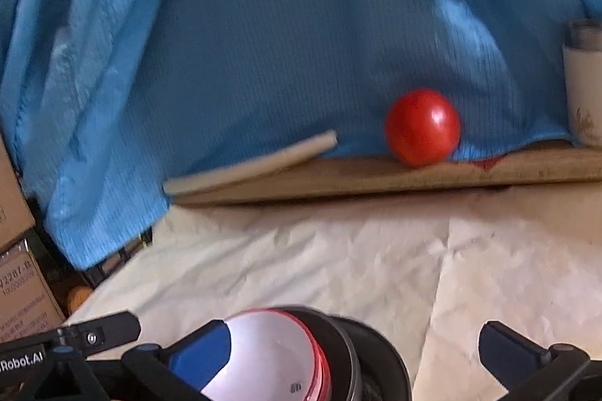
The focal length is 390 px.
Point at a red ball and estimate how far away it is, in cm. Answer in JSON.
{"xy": [421, 128], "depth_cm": 33.4}
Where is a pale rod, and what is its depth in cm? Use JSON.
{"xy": [251, 170], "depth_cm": 43.8}
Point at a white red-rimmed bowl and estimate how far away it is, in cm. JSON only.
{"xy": [272, 365], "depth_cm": 21.4}
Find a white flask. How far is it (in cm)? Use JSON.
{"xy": [597, 92], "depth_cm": 27.8}
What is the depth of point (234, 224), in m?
0.494
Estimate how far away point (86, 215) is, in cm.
39.1
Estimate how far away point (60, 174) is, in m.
0.339
